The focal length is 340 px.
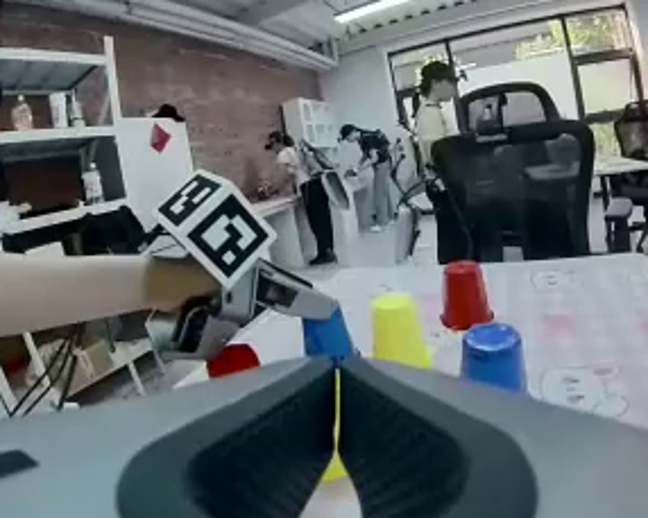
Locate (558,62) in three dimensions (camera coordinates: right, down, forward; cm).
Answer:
(300.7, -238.5, 331.7)

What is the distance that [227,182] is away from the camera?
0.894ft

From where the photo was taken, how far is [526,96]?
31.78 inches

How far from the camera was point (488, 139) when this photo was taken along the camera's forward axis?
863mm

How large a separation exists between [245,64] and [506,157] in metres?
3.521

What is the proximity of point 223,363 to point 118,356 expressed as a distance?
5.925 feet

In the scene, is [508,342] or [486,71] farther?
[486,71]

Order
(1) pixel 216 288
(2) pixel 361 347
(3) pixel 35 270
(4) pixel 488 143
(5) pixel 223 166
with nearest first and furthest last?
1. (3) pixel 35 270
2. (1) pixel 216 288
3. (2) pixel 361 347
4. (4) pixel 488 143
5. (5) pixel 223 166

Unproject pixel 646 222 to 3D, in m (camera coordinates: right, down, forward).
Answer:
(2.487, -0.162, 2.034)

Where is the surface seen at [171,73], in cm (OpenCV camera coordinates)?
(-143.2, -164.2, 268.3)

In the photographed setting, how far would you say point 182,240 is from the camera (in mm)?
257

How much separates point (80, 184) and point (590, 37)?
5.642m

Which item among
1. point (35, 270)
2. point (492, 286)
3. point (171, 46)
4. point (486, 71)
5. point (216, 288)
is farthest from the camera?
point (486, 71)

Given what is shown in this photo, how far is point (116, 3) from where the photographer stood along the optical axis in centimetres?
188.2

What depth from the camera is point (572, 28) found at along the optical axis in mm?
3068

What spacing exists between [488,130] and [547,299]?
1.964 ft

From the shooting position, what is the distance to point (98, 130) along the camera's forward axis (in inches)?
64.18

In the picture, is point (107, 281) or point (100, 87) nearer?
point (107, 281)

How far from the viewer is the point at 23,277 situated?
216 millimetres

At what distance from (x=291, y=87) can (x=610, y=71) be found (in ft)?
13.947

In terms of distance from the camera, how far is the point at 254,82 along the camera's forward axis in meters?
3.614

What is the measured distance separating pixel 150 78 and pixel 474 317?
3.136 metres

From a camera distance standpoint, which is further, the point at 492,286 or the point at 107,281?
the point at 492,286
